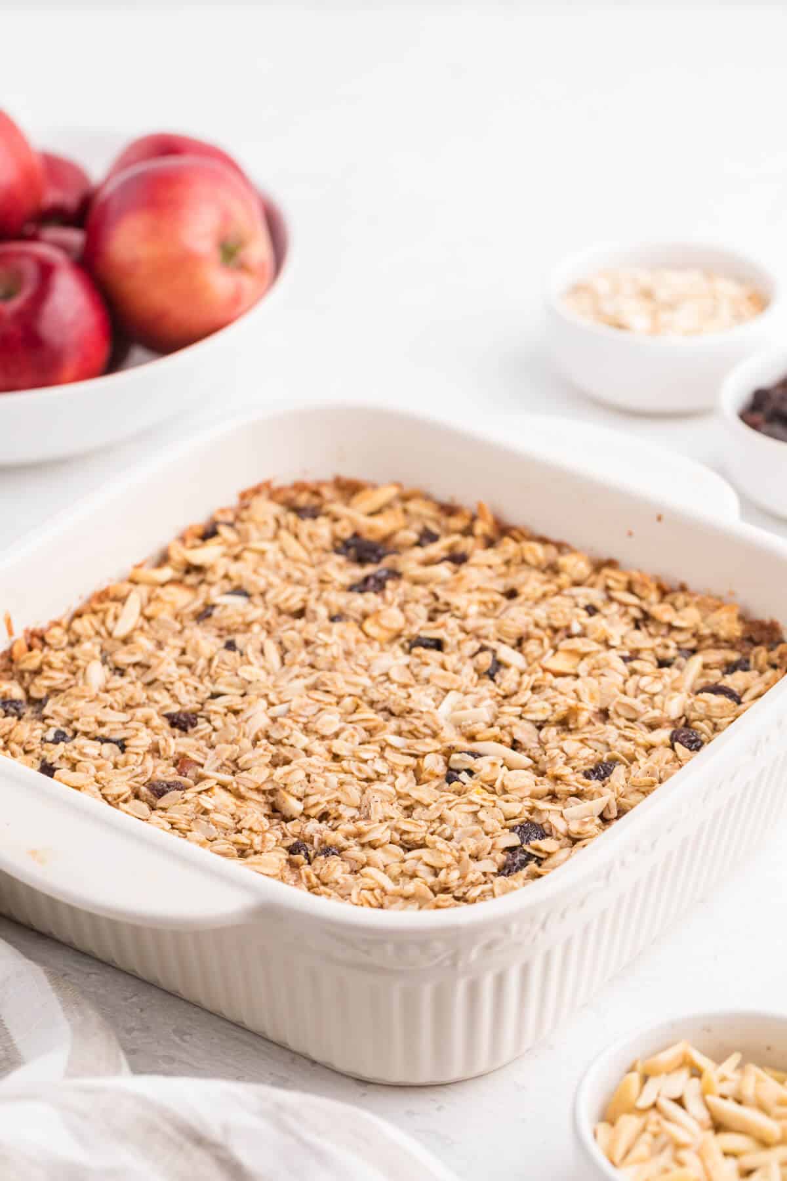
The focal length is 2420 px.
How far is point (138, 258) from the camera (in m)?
0.929
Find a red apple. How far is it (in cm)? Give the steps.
Pixel: (178, 248)
Edge pixels: (176, 159), (181, 348)
Apparent size = √((181 − 176)² + (348 − 159)²) = 189 px
Actual size ≈ 7.3 cm
Depth = focal length × actual size ÷ apparent size = 2420 × 7.3 ÷ 189 = 93.5 cm
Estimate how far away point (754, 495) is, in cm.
91.0
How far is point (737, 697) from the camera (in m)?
0.775
